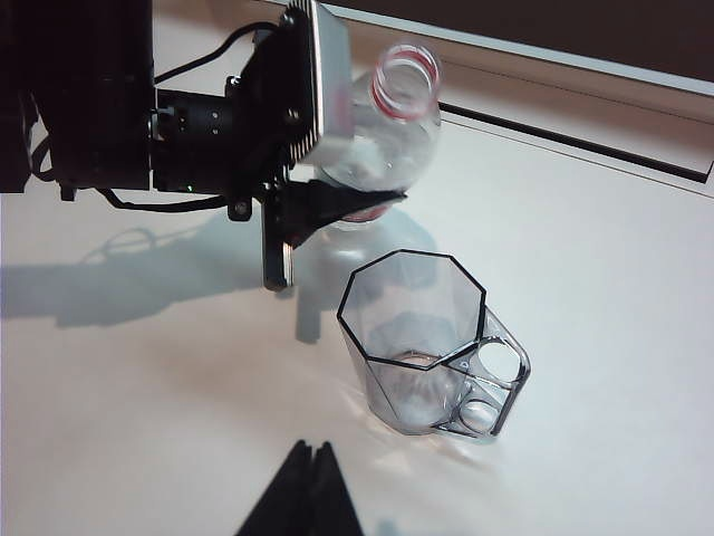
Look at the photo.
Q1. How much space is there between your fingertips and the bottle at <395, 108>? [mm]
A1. It's 196 millimetres.

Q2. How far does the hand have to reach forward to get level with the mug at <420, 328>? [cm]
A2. It's 21.0 centimetres.

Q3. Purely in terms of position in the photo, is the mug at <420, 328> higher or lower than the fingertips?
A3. In the photo, the mug at <420, 328> appears higher than the fingertips.

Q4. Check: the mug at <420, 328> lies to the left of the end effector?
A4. no

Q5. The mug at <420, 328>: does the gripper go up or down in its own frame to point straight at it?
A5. You'd move down.

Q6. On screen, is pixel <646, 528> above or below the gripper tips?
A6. Pixel <646, 528> appears below the gripper tips in the photo.

